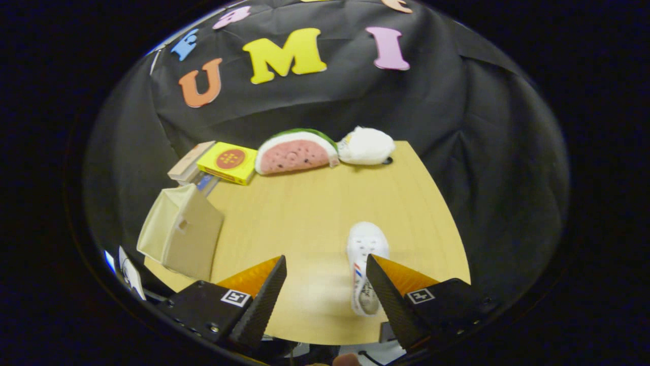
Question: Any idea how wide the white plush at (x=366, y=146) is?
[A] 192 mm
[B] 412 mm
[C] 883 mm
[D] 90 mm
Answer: A

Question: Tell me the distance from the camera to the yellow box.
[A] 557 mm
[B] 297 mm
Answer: A

